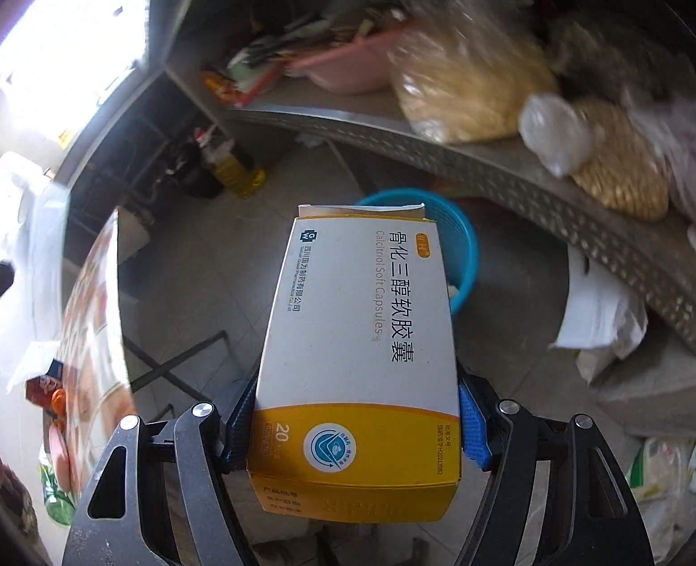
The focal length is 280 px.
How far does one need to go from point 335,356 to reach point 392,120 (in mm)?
302

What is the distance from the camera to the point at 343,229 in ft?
0.414

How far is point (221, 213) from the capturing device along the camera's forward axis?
3.544 ft

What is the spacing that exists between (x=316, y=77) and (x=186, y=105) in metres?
1.176

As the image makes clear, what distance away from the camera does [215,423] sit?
0.067m

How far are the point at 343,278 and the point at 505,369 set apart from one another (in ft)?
1.520

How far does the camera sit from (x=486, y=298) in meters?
0.499

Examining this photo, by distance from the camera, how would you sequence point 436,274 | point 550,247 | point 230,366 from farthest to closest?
point 230,366, point 550,247, point 436,274

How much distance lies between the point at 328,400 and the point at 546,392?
497 mm

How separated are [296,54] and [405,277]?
41.2 centimetres

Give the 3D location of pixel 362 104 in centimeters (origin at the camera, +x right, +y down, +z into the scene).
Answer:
(1.8, -25.3, 33.3)

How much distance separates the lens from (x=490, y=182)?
23.2 centimetres

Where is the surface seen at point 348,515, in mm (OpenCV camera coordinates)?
(-1, 77, 68)

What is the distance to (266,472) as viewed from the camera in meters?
0.066

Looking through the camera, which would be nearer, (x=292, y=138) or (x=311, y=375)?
(x=311, y=375)

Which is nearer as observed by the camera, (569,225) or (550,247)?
(569,225)

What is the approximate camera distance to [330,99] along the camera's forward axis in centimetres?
38.4

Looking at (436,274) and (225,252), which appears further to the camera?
(225,252)

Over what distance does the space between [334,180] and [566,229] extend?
2.462 ft

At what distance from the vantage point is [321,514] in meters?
0.069

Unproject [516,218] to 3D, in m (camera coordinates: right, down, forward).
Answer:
(0.371, -0.144, 0.519)

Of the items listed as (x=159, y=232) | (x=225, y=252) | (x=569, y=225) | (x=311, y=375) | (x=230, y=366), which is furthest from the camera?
(x=159, y=232)

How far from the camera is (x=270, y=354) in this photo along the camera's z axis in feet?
0.300
